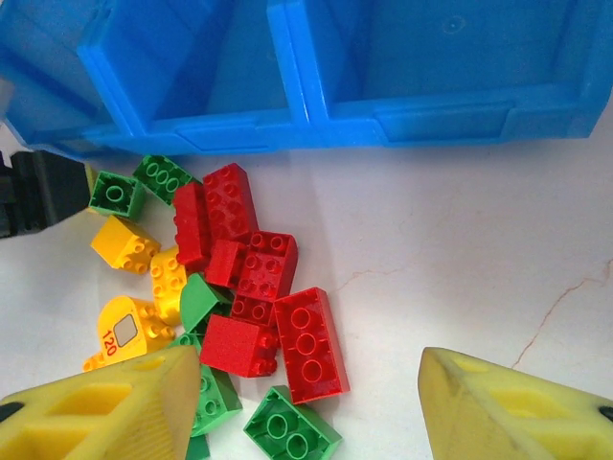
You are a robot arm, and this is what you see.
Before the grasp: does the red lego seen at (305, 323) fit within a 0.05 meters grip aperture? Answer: Yep.
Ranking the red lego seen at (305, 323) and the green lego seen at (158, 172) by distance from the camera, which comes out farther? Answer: The green lego.
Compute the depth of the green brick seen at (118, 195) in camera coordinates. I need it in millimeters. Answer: 336 millimeters.
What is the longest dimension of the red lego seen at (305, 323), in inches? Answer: 2.5 inches.
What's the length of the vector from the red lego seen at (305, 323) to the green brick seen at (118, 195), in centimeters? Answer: 21.4 centimeters.
